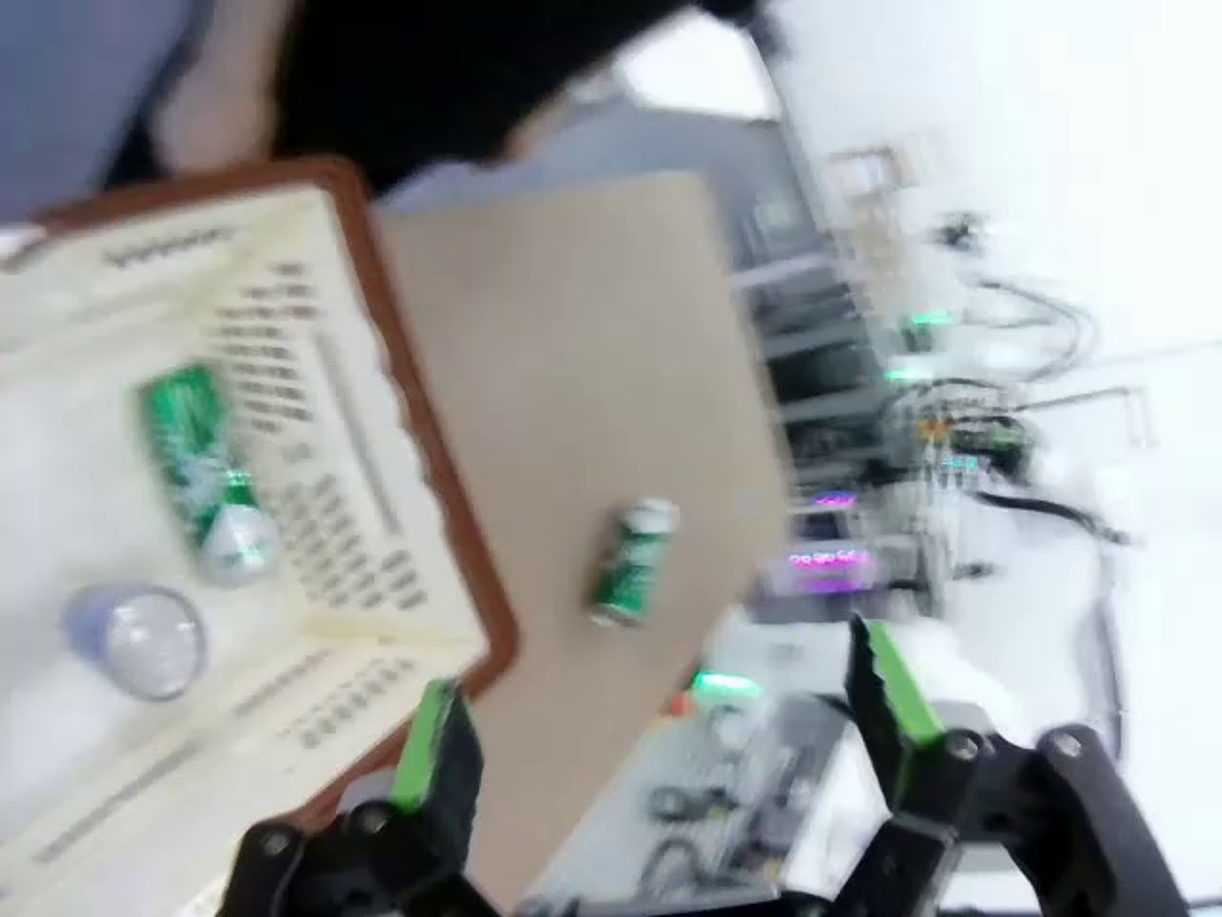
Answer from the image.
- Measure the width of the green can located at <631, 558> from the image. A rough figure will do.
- 64 millimetres
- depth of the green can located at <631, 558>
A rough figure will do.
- About 688 millimetres.
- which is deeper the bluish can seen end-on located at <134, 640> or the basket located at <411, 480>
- The basket, it's more distant.
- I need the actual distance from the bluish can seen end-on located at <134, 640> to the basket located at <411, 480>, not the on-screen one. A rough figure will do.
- It's about 147 millimetres.
